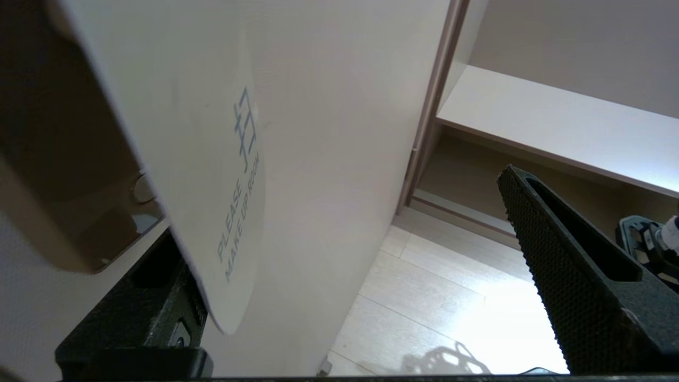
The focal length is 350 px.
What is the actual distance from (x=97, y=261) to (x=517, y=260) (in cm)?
123.9

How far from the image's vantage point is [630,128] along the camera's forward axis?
1.091 metres

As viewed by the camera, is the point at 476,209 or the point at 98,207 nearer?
the point at 98,207

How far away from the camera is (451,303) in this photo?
102.8 cm

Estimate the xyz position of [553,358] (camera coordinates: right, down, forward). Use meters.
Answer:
(0.586, 0.449, 0.944)

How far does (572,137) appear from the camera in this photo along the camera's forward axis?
3.383 ft

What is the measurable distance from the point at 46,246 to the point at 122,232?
0.078ft

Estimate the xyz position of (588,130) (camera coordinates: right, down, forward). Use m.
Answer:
(0.766, -0.203, 1.061)

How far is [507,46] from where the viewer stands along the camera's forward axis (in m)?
1.220

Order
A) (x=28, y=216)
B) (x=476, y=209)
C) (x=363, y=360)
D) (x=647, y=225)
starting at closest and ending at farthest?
1. (x=28, y=216)
2. (x=647, y=225)
3. (x=363, y=360)
4. (x=476, y=209)

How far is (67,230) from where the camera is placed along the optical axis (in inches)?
4.57

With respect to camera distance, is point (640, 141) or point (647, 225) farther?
point (640, 141)

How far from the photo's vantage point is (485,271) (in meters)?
1.110

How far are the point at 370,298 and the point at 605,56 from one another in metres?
1.092

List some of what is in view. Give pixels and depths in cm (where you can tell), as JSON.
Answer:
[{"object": "shelf", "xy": [556, 128], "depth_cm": 105.4}, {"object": "sign", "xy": [201, 159]}]

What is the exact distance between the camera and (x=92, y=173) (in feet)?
0.382

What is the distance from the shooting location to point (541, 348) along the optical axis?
0.964 meters

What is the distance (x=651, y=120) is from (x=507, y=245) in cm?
62.3
